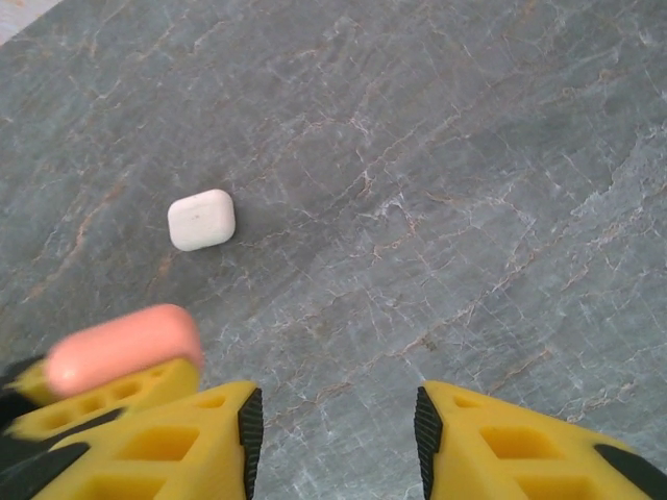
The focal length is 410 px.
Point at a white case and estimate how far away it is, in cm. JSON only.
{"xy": [200, 219], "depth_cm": 32.5}
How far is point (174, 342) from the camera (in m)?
0.18
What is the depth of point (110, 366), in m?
0.17
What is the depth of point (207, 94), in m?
0.37
